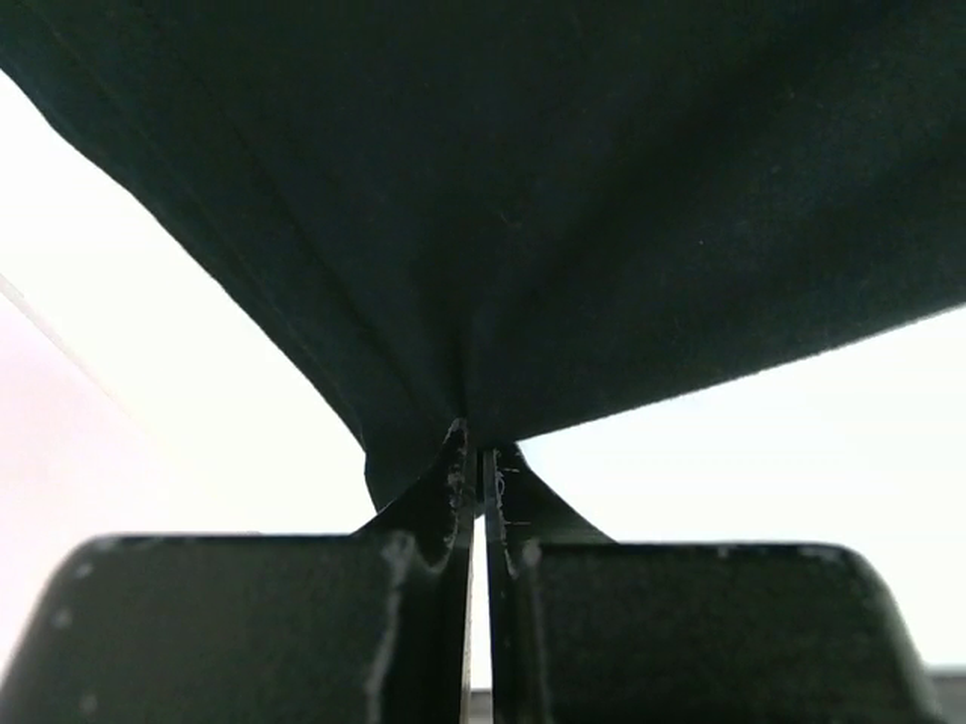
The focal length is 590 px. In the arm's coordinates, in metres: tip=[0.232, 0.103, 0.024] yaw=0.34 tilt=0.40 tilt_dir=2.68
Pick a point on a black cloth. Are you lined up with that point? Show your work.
Black cloth: pixel (498, 210)
Where the gripper would land: (495, 404)
Offset right in the image ≈ -0.001 m
Offset up in the image ≈ 0.050 m
Image right, in the arm's axes = (cos(yaw), sin(yaw)) = (cos(0.34), sin(0.34)) = (0.943, 0.333)
Image up, in the arm's axes = (-sin(yaw), cos(yaw)) = (-0.333, 0.943)
Move = offset right × image right + offset up × image up = -0.001 × (0.943, 0.333) + 0.050 × (-0.333, 0.943) = (-0.018, 0.047) m
New position = tip + move = (0.232, 0.103) + (-0.018, 0.047) = (0.214, 0.150) m
Distance to move = √((-0.018)² + 0.047²) = 0.050 m
Lined up (within 0.02 m)? 0.050 ≥ 0.02, so no
